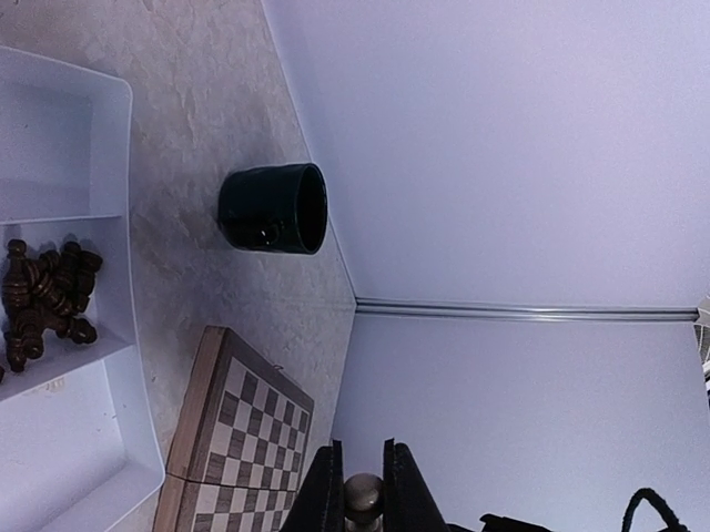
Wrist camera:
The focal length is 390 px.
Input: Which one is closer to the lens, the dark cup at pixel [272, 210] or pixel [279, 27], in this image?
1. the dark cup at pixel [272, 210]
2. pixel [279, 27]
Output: 1.
